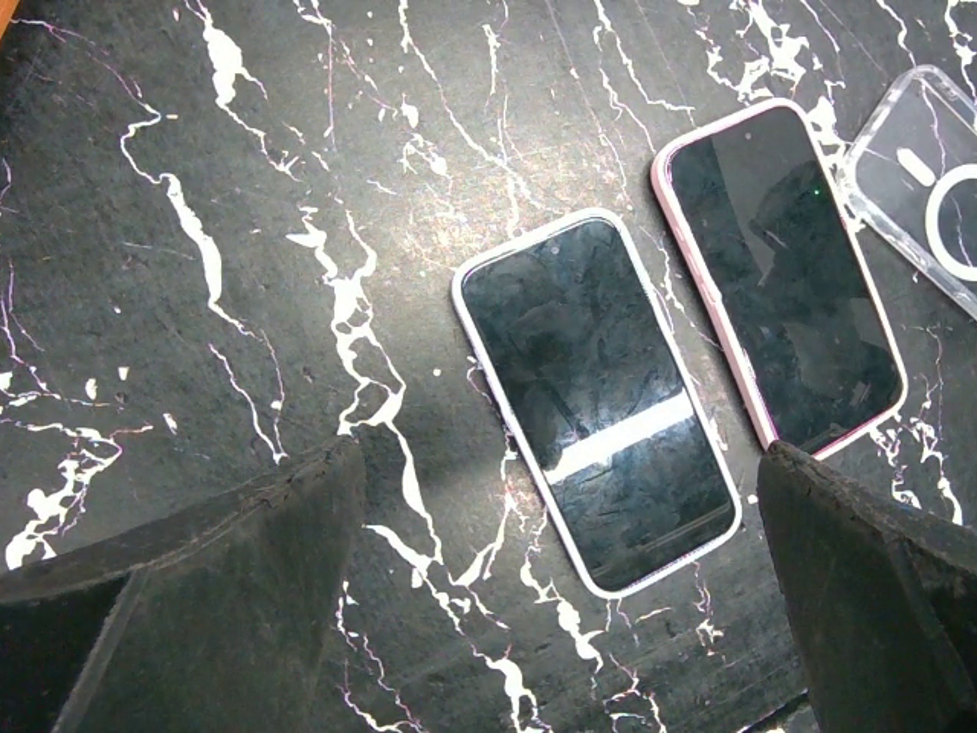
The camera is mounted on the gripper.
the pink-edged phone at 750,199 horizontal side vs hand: right
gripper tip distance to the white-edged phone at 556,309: 12 cm
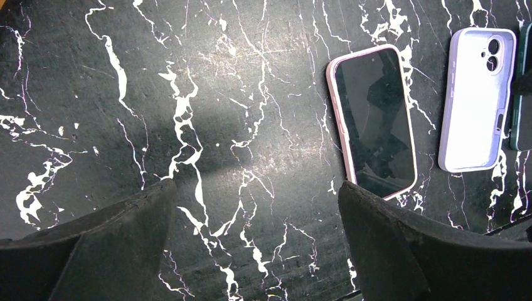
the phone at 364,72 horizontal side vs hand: right
